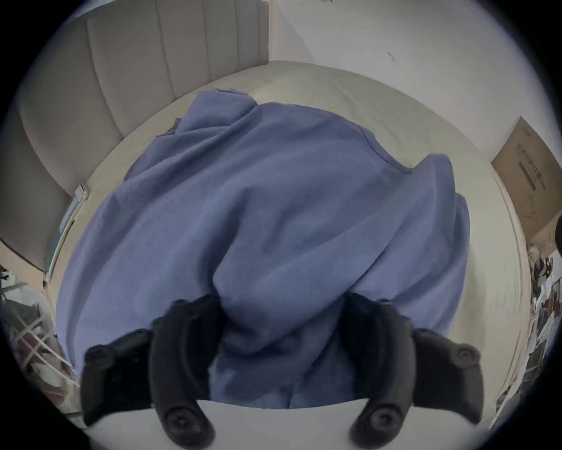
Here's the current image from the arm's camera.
Estimate the distance from the camera to the point at x=288, y=345. I need it in millimetres.
=> The estimated depth of the point at x=288, y=345 from the camera is 106mm.
What's the distance to the point at x=295, y=256 from the camera position? I need it in millimetres.
=> In this image, the depth of the point at x=295, y=256 is roughly 133mm.
closer to camera: the point at x=337, y=278 or the point at x=337, y=168?
=> Comparing the point at x=337, y=278 with the point at x=337, y=168, the nearer to the camera is the point at x=337, y=278.
